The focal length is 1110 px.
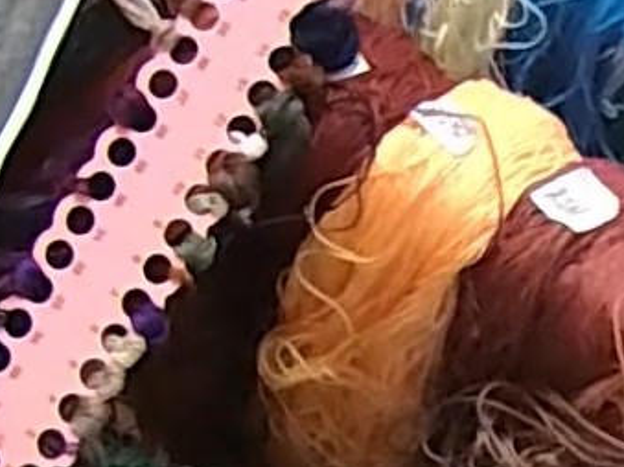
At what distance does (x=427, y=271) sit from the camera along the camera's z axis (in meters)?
0.43

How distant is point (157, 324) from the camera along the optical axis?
0.42m

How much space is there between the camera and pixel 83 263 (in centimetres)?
43.3

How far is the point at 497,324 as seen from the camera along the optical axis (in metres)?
0.43

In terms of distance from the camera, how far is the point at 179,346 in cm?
60.4

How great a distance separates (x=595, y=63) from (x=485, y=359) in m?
0.19

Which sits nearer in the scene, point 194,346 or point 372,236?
point 372,236

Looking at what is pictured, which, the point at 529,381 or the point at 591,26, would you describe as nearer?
the point at 529,381

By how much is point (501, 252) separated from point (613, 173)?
2.03 inches

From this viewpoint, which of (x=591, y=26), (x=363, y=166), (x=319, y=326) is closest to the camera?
(x=363, y=166)

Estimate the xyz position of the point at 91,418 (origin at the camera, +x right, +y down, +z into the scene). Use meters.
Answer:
(-0.085, 0.071, 0.426)

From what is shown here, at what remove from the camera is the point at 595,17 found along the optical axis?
0.56 meters

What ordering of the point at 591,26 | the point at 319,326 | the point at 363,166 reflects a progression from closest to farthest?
the point at 363,166
the point at 319,326
the point at 591,26

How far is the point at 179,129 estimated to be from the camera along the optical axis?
43.3 centimetres

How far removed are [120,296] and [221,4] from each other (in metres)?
0.12

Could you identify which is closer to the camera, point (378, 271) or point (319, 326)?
point (378, 271)

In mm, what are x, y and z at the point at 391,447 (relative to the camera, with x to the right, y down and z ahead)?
(36, 99, 526)

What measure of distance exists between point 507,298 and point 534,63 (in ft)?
0.65

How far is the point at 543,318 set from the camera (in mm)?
417

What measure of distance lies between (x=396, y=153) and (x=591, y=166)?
7.2 cm

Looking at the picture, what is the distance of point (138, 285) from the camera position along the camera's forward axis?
1.411 feet

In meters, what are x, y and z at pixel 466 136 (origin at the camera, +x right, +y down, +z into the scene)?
(0.057, -0.036, 0.420)
